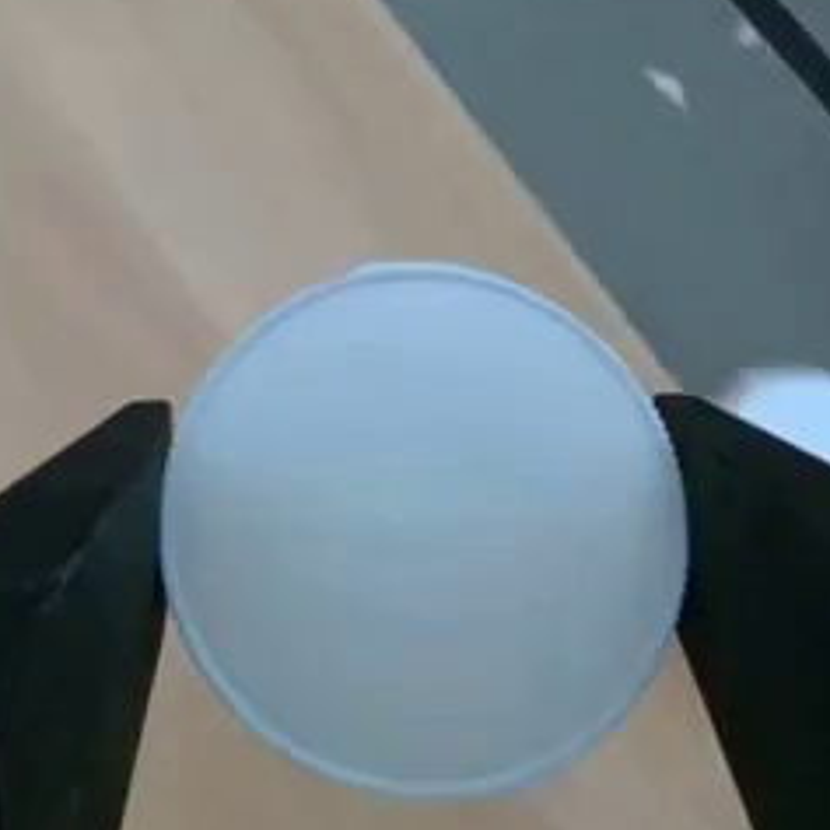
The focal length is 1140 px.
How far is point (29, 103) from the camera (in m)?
0.27
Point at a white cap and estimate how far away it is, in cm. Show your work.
Position in the image: (425, 509)
Endpoints: (423, 264), (423, 796)
Size in the image = 796 - 264 = 532 px
Physical size ≈ 4.4 cm
Distance from the camera = focal length × physical size / size in the image = 1140 × 4.4 / 532 = 9.4 cm
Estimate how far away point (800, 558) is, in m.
0.08
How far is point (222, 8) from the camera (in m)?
0.29
